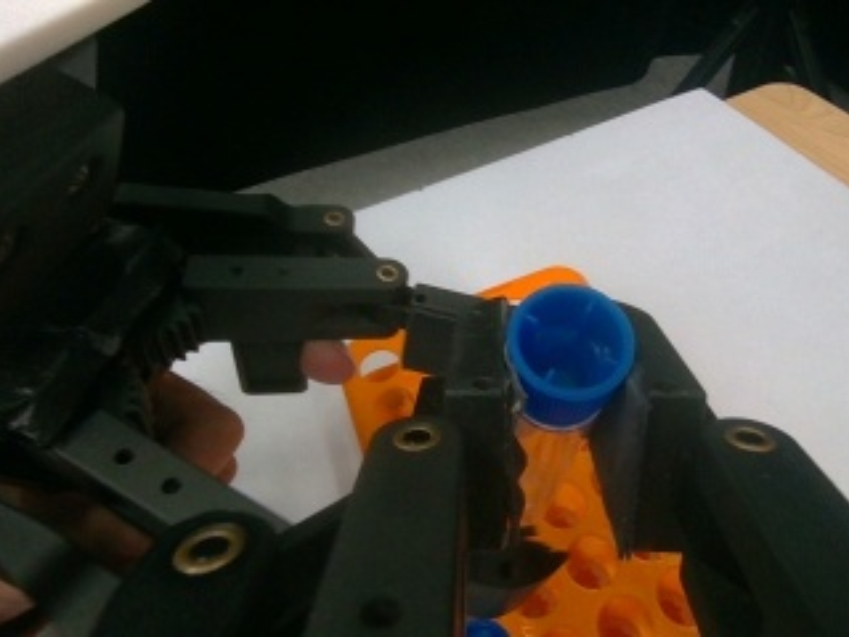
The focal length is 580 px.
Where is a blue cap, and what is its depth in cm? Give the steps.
Location: (569, 346)
Edge pixels: (570, 285), (570, 425)
Span in the image = 425 − 285 = 140 px
Actual span ≈ 2.1 cm
Depth = focal length × actual span / span in the image = 580 × 2.1 / 140 = 8.7 cm
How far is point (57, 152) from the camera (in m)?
0.100
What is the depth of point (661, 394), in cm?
7.3
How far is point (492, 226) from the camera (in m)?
0.383
